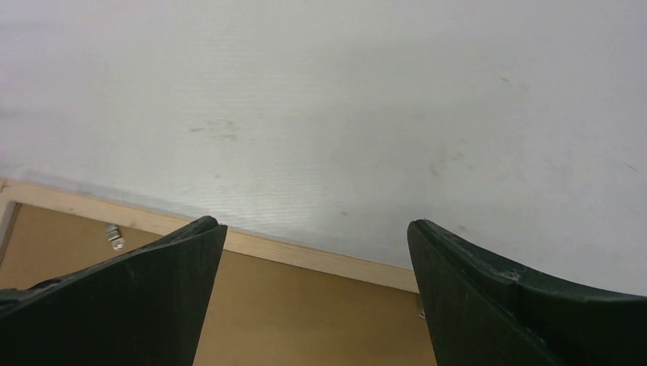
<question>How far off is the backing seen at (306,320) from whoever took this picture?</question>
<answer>Approx. 241 mm</answer>
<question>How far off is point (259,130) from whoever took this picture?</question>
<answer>Approx. 267 mm</answer>
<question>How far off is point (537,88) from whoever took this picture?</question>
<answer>Approx. 271 mm</answer>
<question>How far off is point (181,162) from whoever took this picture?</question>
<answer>Approx. 263 mm</answer>
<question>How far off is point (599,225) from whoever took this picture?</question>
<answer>Approx. 255 mm</answer>
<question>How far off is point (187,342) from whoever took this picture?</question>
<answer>Approx. 112 mm</answer>
